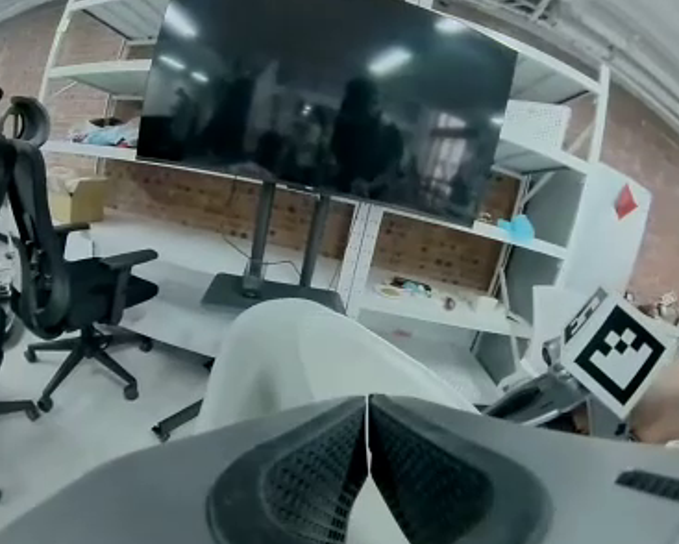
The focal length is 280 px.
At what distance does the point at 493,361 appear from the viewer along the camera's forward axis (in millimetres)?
1595

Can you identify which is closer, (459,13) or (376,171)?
(376,171)

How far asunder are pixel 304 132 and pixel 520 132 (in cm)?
100.8

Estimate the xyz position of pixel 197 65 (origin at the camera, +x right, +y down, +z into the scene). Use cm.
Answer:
(-47.0, -65.5, 73.2)

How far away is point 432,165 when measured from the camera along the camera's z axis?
0.876 metres

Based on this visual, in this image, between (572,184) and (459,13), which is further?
(459,13)

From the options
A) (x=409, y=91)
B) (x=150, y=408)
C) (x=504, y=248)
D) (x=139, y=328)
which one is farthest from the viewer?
(x=504, y=248)

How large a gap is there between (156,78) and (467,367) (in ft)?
6.757

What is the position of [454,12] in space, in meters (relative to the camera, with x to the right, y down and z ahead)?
(0.732, -1.758, 1.365)

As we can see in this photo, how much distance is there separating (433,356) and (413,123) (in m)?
1.365

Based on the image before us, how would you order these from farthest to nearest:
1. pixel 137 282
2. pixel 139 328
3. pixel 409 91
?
pixel 139 328 → pixel 137 282 → pixel 409 91

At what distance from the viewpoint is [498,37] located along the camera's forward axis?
0.852 m

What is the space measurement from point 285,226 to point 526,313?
5.097 ft

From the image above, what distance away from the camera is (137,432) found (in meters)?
0.902

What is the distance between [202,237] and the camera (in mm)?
1604

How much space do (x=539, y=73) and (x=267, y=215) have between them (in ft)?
4.706

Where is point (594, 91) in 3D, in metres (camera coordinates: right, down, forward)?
(1.206, -0.875, 0.879)

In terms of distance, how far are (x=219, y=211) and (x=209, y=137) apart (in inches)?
40.58

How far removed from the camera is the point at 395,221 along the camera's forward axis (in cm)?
172.7

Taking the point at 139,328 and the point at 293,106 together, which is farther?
the point at 139,328

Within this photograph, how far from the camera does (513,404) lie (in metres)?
0.226

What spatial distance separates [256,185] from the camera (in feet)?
5.664

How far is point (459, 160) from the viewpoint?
872 millimetres
